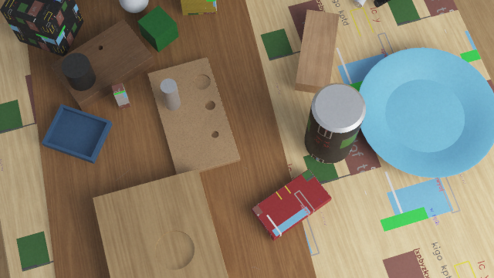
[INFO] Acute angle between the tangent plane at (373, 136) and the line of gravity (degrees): 67°
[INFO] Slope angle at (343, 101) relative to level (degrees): 0°
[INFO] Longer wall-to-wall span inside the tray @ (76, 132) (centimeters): 7 cm
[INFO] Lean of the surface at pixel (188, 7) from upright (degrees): 0°
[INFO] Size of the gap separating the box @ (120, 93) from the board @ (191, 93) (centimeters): 3 cm
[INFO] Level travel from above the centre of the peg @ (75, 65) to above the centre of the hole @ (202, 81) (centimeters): 16 cm
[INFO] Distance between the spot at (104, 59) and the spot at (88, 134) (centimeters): 11 cm
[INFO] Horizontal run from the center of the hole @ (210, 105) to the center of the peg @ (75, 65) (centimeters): 18 cm
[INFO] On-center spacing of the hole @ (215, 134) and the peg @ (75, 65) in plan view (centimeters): 20 cm
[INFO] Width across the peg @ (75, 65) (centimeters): 4 cm
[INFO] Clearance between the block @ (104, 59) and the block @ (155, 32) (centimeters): 1 cm
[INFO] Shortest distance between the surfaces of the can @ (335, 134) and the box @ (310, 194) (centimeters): 2 cm
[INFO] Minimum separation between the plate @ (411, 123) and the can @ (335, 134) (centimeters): 1 cm
